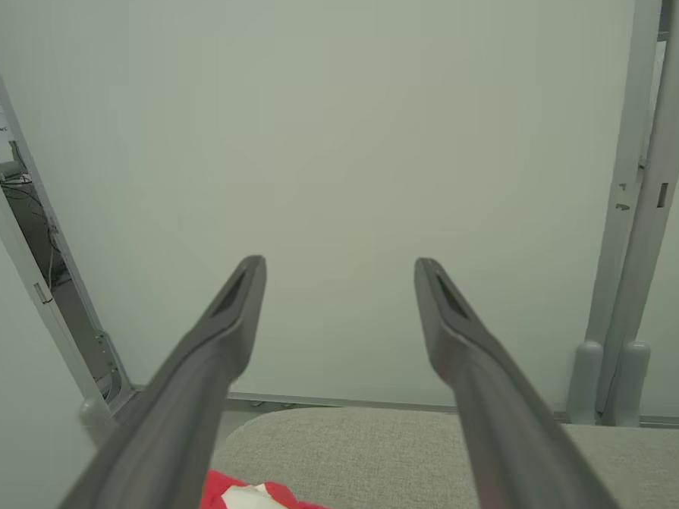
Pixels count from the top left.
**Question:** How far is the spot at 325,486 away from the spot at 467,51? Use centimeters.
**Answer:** 51.6 cm.

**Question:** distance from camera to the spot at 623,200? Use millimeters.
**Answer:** 511 mm.

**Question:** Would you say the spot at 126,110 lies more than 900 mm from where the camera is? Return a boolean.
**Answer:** False

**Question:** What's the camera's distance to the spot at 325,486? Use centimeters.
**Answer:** 31.6 cm.

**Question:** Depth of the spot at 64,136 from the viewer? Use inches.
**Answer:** 25.0 in.

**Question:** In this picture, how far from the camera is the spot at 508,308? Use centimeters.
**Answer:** 60.6 cm.

